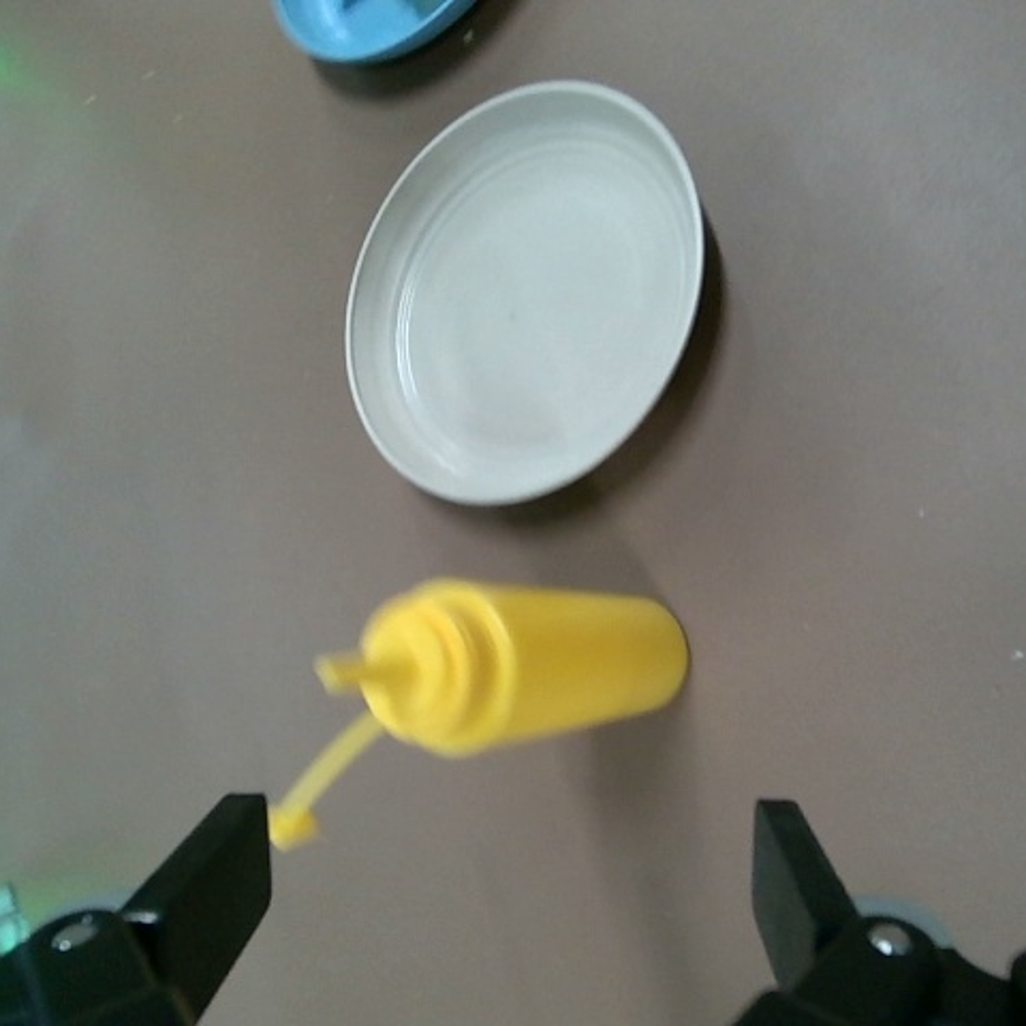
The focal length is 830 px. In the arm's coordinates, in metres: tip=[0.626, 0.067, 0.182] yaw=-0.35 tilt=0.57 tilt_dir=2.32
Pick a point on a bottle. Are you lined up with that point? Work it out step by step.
Bottle: pixel (526, 667)
Going straight down, the gripper lands at: (777, 720)
Error right in the image ≈ -0.035 m
Error up in the image ≈ 0.026 m
Image right, in the arm's axes = (cos(yaw), sin(yaw)) = (cos(-0.35), sin(-0.35)) = (0.939, -0.343)
Image up, in the arm's axes = (-sin(yaw), cos(yaw)) = (0.343, 0.939)
Move = error right * image right + error up * image up = -0.035 * (0.939, -0.343) + 0.026 * (0.343, 0.939) = (-0.024, 0.036) m
Goal = tip + move = (0.626, 0.067) + (-0.024, 0.036) = (0.602, 0.103) m
Distance to move = sqrt((-0.024)^2 + 0.036^2) = 0.043 m
Lined up (within 0.02 m)? 0.043 >= 0.02, so no
